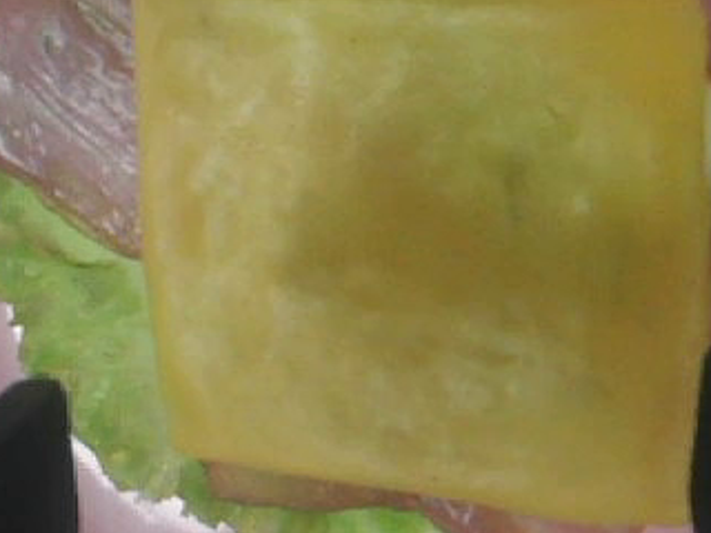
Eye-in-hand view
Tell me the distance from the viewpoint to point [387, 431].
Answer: 6.6in
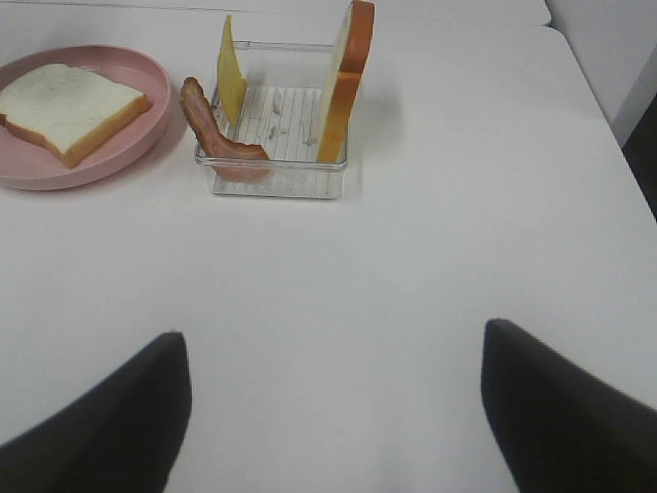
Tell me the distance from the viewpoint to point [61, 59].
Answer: 22.5in
